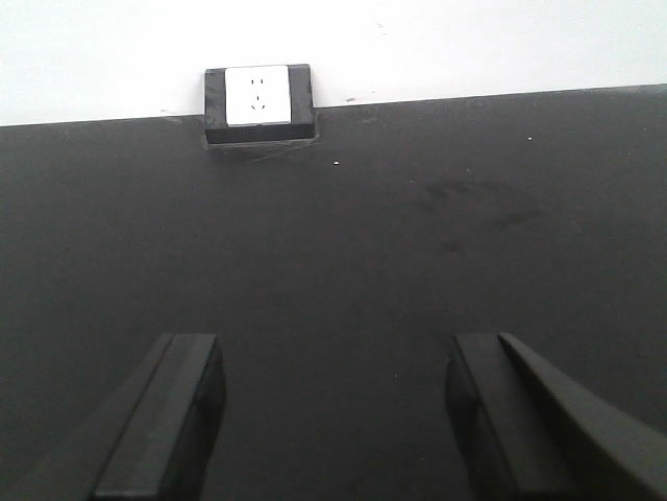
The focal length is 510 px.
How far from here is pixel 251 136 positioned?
688 millimetres

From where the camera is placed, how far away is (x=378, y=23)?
2.280 ft

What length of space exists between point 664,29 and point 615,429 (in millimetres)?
841

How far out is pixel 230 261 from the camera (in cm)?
52.3

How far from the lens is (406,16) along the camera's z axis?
0.692m

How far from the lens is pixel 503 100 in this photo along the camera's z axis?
2.491 feet

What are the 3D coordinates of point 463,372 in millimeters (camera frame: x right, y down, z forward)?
(26, 27, 102)

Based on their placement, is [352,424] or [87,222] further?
[87,222]

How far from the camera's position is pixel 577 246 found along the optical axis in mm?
523

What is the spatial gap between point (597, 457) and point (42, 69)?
0.798m

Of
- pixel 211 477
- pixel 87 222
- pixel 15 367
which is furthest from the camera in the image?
pixel 87 222

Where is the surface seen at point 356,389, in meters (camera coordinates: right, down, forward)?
(0.019, 0.123, 0.407)

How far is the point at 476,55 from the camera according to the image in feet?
2.413

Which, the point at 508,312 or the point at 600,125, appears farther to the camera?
the point at 600,125

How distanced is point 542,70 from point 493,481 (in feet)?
2.563

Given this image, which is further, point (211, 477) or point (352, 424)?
point (352, 424)

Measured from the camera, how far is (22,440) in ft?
1.253

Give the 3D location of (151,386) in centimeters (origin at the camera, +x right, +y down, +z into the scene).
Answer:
(-3.3, 2.8, 9.6)

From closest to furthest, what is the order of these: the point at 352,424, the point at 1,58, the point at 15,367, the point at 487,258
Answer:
the point at 352,424 → the point at 15,367 → the point at 487,258 → the point at 1,58

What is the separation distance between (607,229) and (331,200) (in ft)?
0.964

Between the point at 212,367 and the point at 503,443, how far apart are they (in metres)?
0.058

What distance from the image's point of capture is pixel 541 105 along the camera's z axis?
743 millimetres

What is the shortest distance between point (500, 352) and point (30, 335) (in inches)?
18.48
